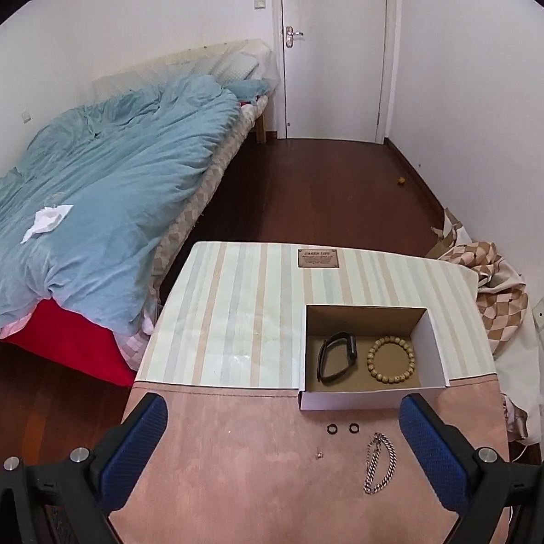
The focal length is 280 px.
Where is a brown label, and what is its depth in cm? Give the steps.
Pixel: (308, 258)
Edge pixels: (298, 258), (338, 258)
Apparent size = 338 − 298 = 40 px
True size ≈ 7.5 cm
Distance from the camera = focal length × true size / apparent size = 280 × 7.5 / 40 = 52.5 cm
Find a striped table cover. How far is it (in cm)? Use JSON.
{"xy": [229, 326], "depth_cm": 43.2}
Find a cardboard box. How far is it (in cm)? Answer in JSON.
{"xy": [344, 397], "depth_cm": 30.5}
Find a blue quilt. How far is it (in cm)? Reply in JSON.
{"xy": [127, 159], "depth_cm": 60.6}
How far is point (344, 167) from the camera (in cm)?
173.0
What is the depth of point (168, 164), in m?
0.574
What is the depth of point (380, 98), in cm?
171.3
